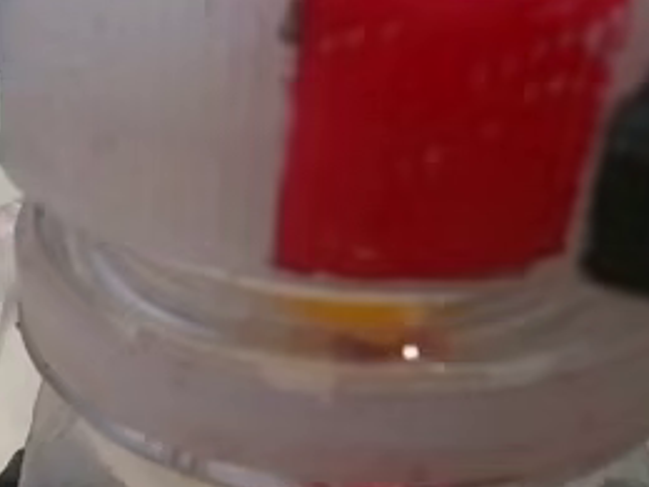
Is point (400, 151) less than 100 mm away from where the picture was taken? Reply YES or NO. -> YES
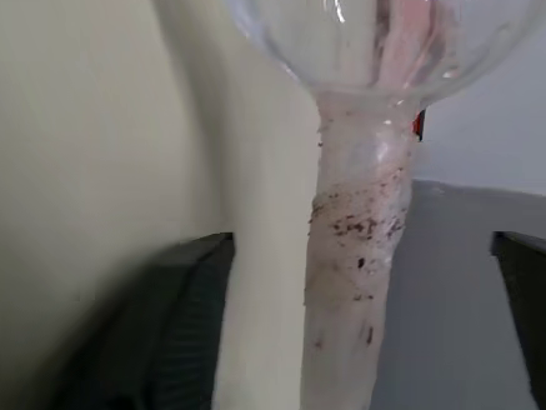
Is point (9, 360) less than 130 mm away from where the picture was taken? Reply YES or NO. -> YES
